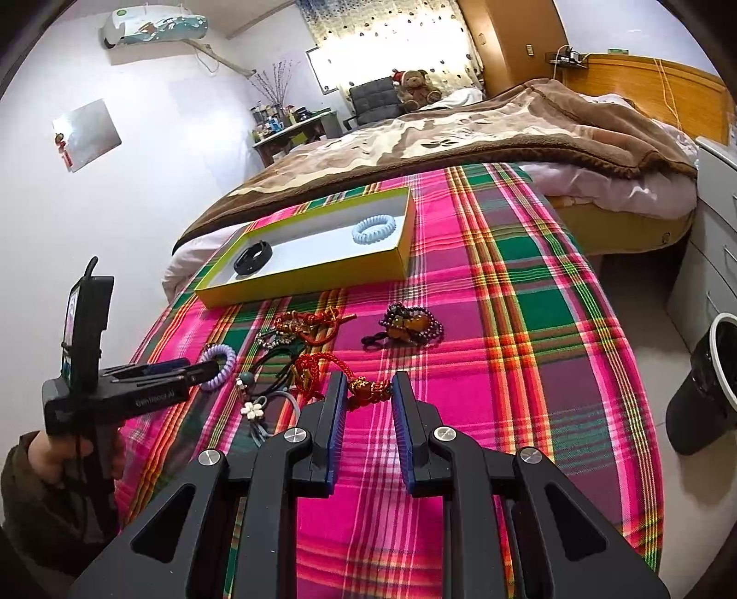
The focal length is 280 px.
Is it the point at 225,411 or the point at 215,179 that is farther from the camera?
the point at 215,179

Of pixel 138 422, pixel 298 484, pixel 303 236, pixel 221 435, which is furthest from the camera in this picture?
pixel 303 236

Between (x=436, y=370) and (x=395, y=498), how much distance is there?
0.08 meters

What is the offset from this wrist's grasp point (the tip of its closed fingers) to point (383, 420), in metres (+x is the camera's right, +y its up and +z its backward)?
(0.009, -0.030, -0.031)

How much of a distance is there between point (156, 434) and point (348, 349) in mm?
216

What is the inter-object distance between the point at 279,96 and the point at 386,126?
1628 mm

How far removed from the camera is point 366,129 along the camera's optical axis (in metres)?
1.58

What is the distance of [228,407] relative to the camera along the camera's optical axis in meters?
0.21

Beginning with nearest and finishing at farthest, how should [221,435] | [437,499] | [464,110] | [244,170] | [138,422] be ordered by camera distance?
[437,499] → [221,435] → [138,422] → [464,110] → [244,170]

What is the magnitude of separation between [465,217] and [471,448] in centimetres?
28.0

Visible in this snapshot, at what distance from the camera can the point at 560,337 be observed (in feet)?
0.51

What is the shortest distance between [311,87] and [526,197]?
9.273ft

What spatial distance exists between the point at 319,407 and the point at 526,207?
30.8 centimetres

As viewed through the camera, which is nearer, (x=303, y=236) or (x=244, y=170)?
(x=303, y=236)

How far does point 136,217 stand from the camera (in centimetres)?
114.2

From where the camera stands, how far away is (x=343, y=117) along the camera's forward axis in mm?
2291

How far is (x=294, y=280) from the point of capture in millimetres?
274

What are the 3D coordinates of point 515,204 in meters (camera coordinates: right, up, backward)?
(0.174, 0.123, -0.282)

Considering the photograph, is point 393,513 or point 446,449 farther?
point 393,513

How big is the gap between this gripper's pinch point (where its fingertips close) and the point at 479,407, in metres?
0.07

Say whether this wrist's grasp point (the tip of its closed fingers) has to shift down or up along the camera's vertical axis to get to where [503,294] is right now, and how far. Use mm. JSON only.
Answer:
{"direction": "up", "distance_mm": 48}

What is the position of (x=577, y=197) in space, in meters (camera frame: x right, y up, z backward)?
(0.468, 0.248, -0.462)

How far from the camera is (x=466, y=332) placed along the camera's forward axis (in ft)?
0.62

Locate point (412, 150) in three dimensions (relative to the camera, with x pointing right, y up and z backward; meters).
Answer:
(0.153, 0.531, -0.837)

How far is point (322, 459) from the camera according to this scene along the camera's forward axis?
0.07 m

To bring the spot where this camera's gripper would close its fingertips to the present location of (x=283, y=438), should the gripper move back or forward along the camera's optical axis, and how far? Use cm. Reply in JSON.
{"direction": "back", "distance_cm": 5.8}

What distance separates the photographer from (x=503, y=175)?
1.123 ft
